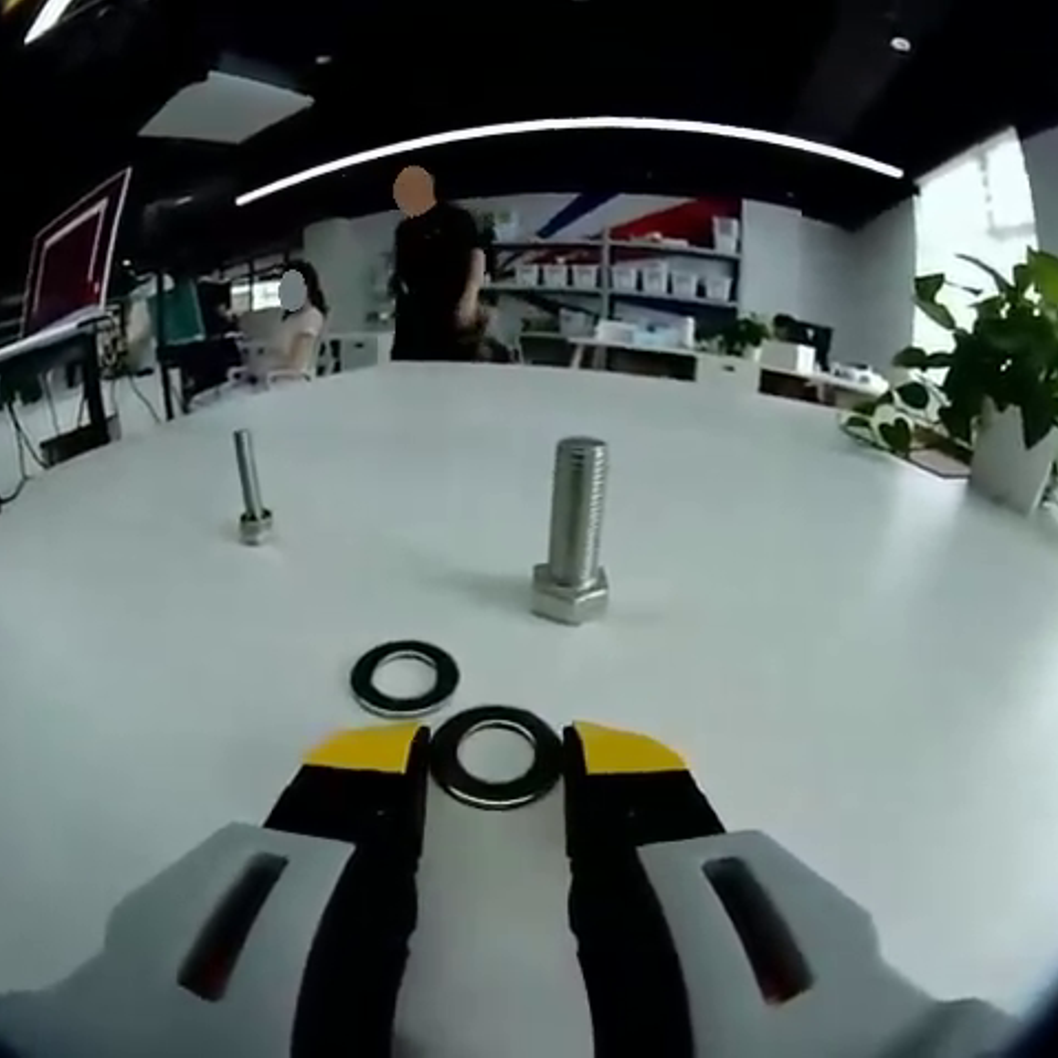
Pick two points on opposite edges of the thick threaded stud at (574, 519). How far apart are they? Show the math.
Actual size ≈ 6.6 cm
Edge pixels: (568, 623), (579, 436)
Apparent size = √((579 − 568)² + (623 − 436)²) = 187 px
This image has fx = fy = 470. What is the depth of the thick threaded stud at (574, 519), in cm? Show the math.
Distance = focal length × actual size ÷ apparent size = 470 × 6.6 ÷ 187 = 16.6 cm
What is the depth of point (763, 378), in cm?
233.3
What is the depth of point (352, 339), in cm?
311.0
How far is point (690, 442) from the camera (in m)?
0.425
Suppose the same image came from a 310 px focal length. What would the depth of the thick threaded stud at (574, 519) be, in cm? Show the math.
Distance = focal length × actual size ÷ apparent size = 310 × 6.6 ÷ 187 = 10.9 cm
